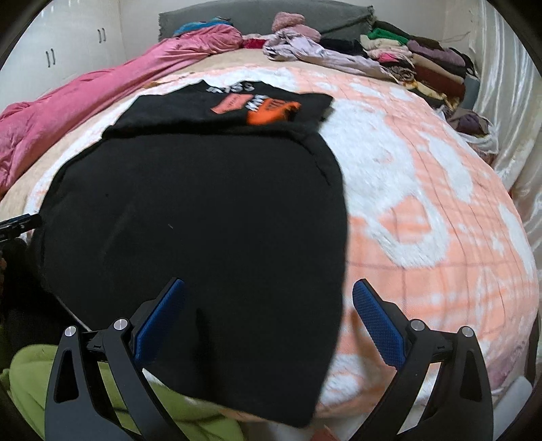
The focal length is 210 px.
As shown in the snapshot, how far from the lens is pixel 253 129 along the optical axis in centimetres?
22.7

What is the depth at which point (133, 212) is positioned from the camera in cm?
15.7

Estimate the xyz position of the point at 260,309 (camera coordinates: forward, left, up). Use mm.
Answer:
(115, 5, -51)

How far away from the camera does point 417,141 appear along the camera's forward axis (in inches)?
9.91

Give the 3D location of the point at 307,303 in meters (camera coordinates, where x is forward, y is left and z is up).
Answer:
(0.116, -0.023, -0.048)

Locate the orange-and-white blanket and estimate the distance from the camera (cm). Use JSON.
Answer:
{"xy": [423, 190], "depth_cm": 18.1}

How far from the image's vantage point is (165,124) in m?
0.24

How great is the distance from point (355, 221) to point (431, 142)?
270mm

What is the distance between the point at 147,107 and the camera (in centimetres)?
28.4

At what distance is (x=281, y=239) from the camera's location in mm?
141

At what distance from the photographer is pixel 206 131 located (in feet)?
0.78

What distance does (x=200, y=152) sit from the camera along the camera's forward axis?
20.7 centimetres

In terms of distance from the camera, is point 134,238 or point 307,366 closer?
point 307,366

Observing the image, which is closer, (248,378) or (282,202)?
(248,378)

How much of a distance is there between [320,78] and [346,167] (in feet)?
1.54

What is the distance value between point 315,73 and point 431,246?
63.5cm

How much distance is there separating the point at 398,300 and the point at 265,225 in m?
0.11

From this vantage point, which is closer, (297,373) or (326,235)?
(297,373)
